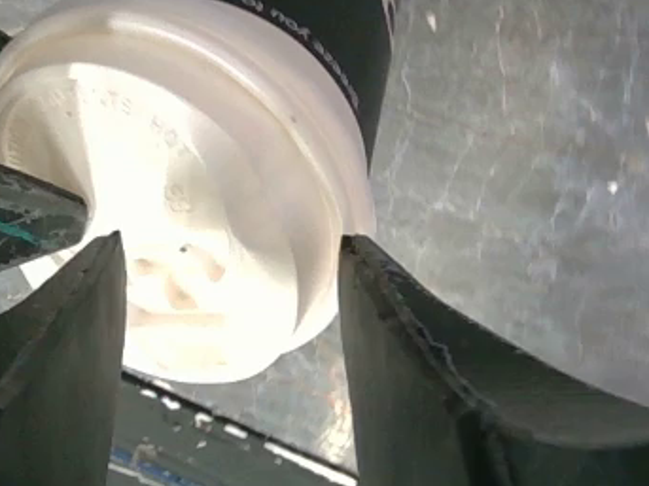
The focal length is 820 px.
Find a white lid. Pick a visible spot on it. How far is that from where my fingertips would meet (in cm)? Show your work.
Where the fingertips would meet: at (231, 252), depth ≈ 15.0 cm
White lid: at (163, 104), depth ≈ 14.4 cm
Ahead = object depth − fingertip depth = 14.4 − 15.0 = -0.6 cm
Right of the fingertips ≈ -1.2 cm
Down from the fingertips ≈ -2.6 cm
Straight-line distance = √(ahead² + right² + down²) = √((-0.6)² + (-1.2)² + (-2.6)²) = 2.9 cm
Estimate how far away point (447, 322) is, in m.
0.099
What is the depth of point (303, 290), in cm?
15.7
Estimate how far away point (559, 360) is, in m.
0.306
